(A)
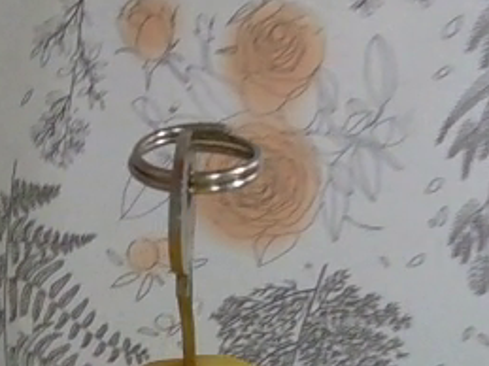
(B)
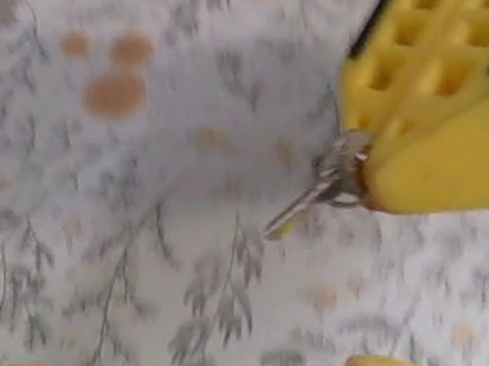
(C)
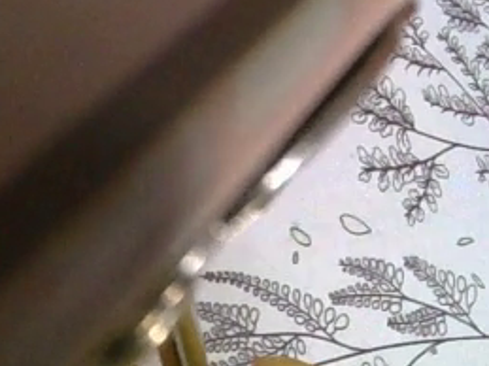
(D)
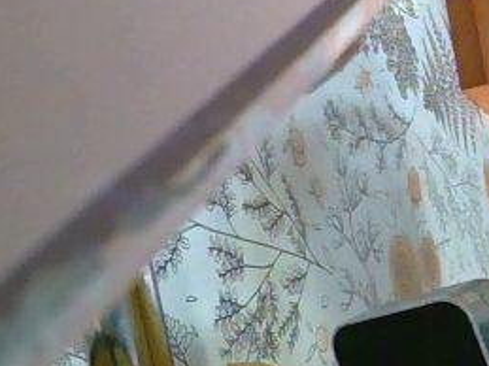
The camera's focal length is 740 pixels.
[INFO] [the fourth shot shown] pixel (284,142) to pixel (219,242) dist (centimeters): 6.1
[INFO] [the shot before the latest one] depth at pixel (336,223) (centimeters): 13.5
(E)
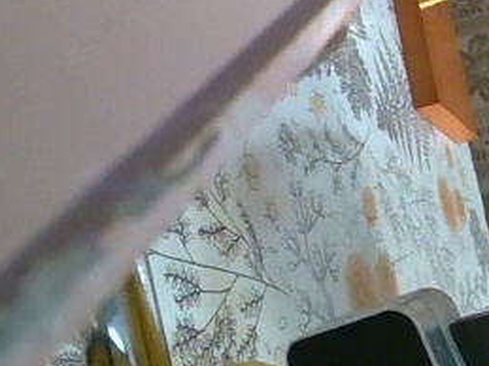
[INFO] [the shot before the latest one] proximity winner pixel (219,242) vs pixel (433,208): pixel (219,242)
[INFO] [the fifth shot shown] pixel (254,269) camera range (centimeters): 25.9
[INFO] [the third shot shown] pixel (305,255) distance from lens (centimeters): 12.9
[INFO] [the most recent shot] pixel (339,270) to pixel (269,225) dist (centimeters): 6.6
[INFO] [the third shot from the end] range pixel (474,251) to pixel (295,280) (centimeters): 4.7
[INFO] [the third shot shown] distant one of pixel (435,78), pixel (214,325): pixel (435,78)
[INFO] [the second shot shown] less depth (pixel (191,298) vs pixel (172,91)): pixel (191,298)
